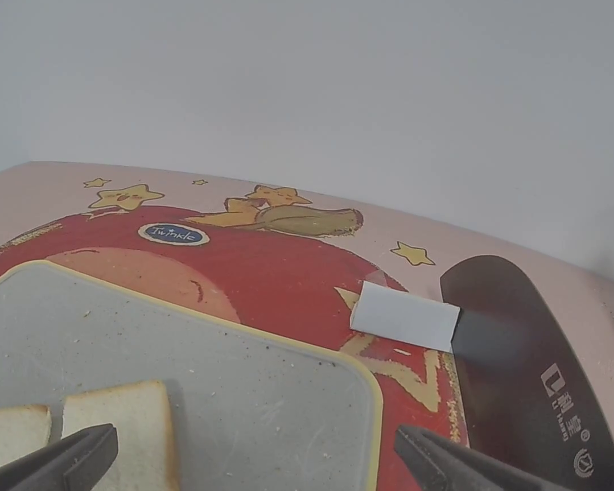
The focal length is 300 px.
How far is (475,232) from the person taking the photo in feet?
1.179

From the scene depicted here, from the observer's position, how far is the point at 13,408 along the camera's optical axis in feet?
0.232

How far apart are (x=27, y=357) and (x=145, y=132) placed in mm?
355

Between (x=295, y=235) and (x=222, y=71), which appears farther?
(x=222, y=71)

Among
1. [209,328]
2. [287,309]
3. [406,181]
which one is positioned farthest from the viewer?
[406,181]

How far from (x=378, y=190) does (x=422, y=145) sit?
0.241ft

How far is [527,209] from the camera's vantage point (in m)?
0.343

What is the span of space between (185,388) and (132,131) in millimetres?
395

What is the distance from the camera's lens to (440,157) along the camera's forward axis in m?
0.338

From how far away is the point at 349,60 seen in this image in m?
0.308

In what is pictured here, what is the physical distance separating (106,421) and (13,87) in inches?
24.58

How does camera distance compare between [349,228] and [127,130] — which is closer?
[349,228]

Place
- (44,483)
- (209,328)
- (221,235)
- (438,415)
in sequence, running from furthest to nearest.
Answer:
(221,235)
(209,328)
(438,415)
(44,483)

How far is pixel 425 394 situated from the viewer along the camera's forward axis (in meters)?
0.136

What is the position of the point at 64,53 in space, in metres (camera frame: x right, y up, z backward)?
(-0.347, 0.309, -0.323)

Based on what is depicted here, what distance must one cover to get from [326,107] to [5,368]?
0.366 m

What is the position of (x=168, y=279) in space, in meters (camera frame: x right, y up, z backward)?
(-0.090, -0.021, -0.181)

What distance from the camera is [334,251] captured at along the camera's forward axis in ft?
0.825

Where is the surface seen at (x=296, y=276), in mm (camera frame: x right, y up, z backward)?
(-7, -22, -210)

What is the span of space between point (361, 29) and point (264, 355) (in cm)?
33.6

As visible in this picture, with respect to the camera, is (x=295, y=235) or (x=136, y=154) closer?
(x=295, y=235)

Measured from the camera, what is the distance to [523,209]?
34.4cm

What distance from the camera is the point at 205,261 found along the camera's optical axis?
0.206 meters
